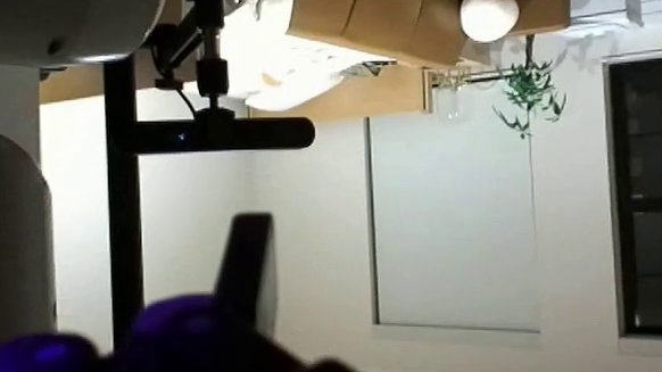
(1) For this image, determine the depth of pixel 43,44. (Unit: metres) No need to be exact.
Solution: 0.42
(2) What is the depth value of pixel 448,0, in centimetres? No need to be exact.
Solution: 457
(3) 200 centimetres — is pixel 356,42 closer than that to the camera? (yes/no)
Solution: no
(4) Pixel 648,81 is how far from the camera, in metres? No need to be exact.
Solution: 5.06
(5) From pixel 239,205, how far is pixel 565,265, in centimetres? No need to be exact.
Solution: 246
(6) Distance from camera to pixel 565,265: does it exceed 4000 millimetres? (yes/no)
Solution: yes
